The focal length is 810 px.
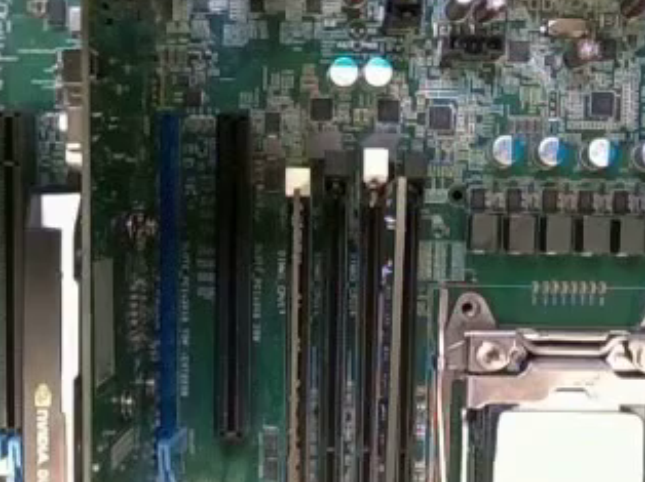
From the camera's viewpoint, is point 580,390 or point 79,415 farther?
point 580,390

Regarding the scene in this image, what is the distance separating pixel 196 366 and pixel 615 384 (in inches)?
4.70

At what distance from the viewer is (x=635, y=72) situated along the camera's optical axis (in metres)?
0.23

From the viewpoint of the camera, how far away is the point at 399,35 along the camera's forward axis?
0.23m

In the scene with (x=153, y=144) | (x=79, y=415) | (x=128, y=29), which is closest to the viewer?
(x=79, y=415)

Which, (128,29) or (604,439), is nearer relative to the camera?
(128,29)

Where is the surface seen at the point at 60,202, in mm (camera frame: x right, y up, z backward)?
(-53, 8, -165)

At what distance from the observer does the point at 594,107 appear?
0.760ft

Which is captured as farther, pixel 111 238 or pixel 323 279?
pixel 323 279

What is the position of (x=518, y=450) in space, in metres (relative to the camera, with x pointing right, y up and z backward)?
(0.055, -0.059, -0.226)

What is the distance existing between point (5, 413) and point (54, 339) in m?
0.07

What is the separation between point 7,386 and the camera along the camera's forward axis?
0.727 ft

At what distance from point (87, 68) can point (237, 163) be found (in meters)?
0.07

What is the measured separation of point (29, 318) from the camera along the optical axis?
16.2 cm

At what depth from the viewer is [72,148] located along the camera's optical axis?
0.16 metres

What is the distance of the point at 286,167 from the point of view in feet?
0.76

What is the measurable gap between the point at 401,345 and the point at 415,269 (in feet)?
0.07

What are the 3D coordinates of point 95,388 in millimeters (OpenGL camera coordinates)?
(-46, -30, -162)

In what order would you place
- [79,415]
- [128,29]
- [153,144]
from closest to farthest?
[79,415], [128,29], [153,144]

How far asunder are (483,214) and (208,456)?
10.5cm

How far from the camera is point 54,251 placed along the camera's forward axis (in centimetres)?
16.2

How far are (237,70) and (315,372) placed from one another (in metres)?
0.09

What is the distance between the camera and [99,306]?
166 mm
